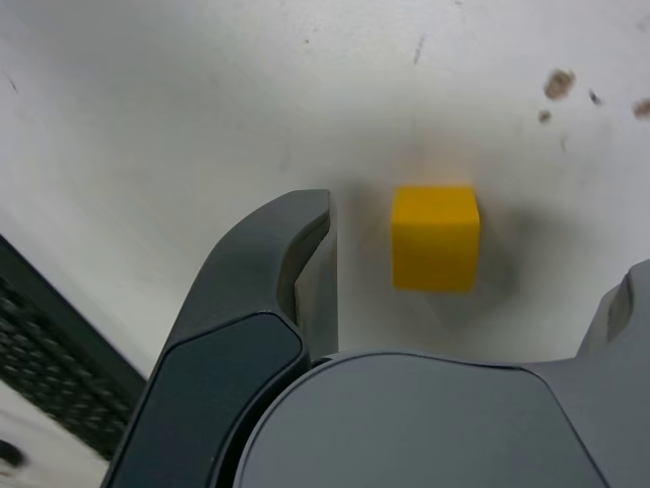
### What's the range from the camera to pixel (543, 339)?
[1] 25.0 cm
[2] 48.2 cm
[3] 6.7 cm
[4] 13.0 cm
[1]

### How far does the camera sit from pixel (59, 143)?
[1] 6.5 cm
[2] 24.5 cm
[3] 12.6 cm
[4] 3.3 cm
[2]

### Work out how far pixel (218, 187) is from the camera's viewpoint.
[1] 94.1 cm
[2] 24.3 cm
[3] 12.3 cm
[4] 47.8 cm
[2]

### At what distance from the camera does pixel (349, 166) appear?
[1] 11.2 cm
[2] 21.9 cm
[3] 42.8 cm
[2]

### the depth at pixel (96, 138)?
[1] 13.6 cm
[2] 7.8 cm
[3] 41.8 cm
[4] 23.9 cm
[4]

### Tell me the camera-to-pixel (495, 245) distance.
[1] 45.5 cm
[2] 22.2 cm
[2]

